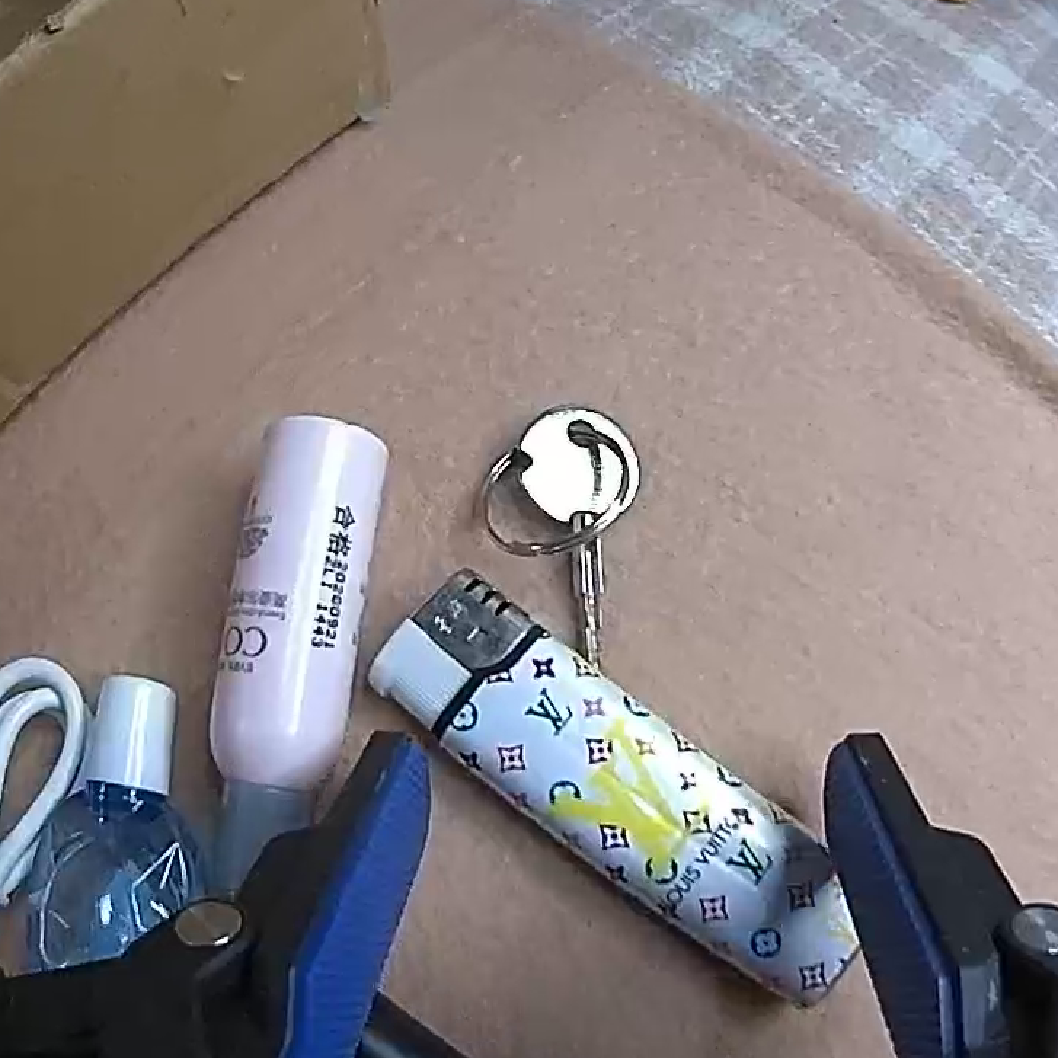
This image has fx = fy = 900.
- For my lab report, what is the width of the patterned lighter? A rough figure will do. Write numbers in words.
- Two centimetres
